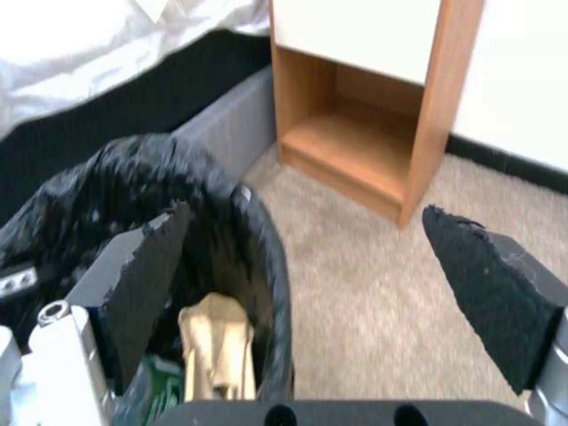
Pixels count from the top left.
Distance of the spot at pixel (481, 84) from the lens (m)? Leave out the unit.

0.74

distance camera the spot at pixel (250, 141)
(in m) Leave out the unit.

0.84

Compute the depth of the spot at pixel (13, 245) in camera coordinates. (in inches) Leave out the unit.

10

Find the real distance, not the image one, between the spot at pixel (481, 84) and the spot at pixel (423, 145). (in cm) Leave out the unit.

29

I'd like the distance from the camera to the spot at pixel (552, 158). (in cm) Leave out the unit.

72

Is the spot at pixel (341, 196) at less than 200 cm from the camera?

Yep

